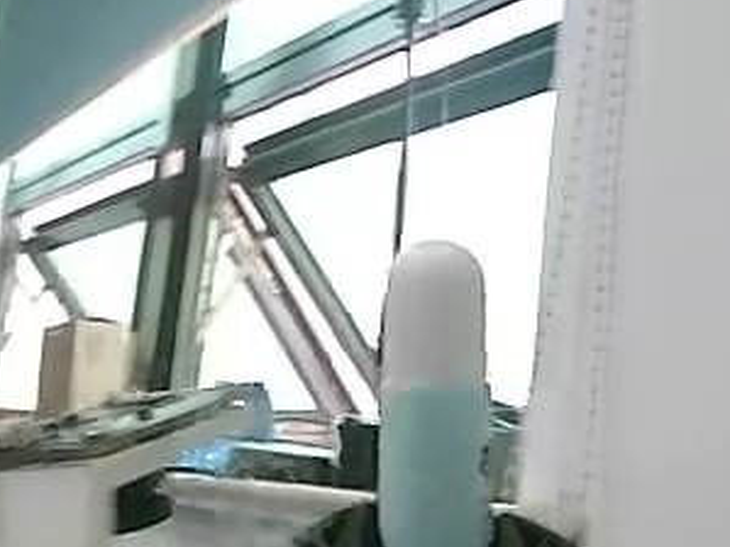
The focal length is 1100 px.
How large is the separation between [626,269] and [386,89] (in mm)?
629

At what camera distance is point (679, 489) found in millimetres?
592

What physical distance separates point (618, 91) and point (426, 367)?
604 mm

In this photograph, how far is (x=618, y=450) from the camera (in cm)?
63.2

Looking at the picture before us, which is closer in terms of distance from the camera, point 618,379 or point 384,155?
point 618,379

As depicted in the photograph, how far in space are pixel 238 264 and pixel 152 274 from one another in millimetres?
225

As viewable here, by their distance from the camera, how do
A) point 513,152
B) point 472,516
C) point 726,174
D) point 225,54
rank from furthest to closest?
point 225,54, point 513,152, point 726,174, point 472,516

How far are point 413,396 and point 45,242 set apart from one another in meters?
1.977

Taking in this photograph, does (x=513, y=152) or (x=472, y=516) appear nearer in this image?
(x=472, y=516)

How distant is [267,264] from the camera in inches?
54.37

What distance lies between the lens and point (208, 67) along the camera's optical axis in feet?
5.316

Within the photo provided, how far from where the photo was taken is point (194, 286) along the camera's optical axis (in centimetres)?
152.7

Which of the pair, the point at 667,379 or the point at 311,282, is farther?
the point at 311,282

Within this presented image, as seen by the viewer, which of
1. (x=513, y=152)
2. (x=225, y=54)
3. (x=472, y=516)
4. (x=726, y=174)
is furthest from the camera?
(x=225, y=54)

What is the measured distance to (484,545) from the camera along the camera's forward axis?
0.410 ft

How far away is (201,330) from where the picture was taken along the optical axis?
1.495 meters

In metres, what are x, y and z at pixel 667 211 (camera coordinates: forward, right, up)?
(0.635, 0.178, 0.037)

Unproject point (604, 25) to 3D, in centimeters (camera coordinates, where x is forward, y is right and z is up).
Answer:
(71.7, 15.7, 16.3)

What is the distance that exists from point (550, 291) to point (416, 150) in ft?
1.619

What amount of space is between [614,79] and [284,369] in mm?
698

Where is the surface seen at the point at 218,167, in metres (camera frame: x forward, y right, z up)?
(1.539, -0.196, 0.143)

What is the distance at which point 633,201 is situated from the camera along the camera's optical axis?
0.659 metres

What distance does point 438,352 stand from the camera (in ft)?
0.402
